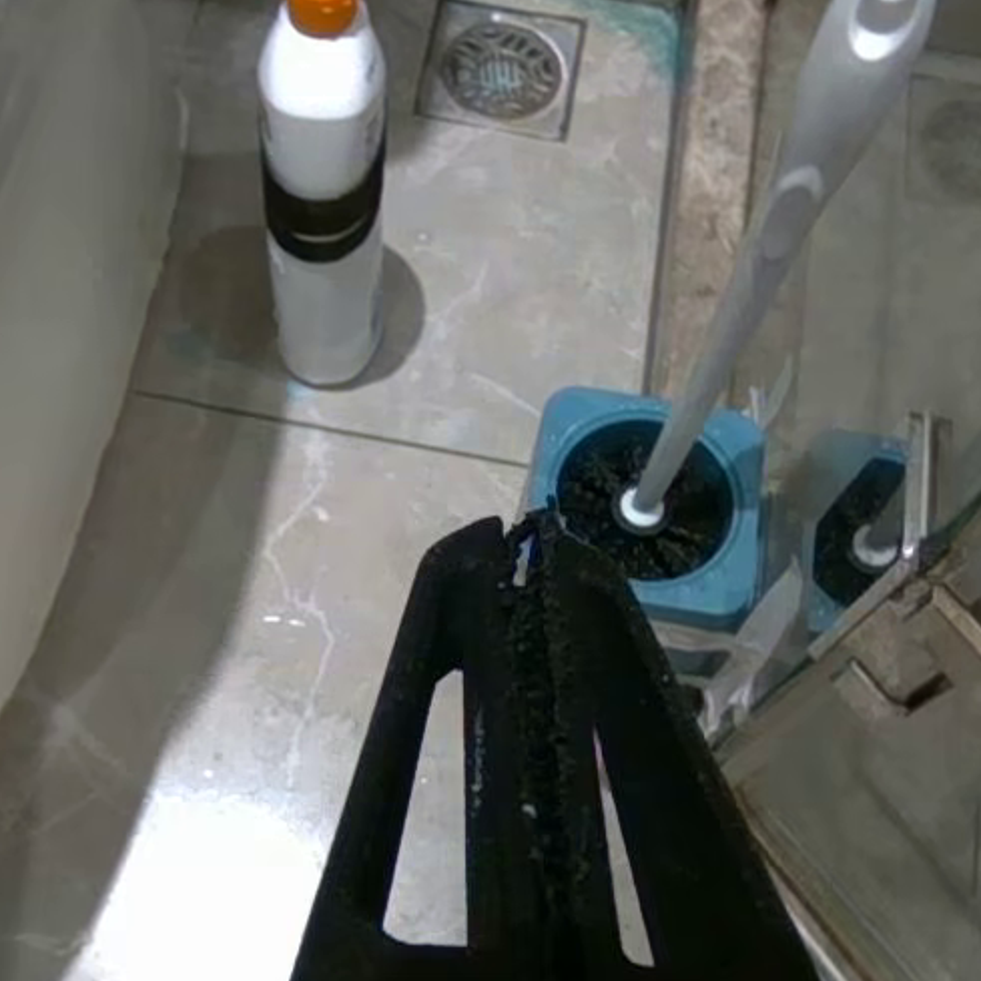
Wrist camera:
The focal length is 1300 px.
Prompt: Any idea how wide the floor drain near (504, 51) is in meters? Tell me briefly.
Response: Somewhere near 0.10 m.

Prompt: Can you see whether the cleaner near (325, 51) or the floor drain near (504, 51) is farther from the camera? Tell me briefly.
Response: Probably the floor drain.

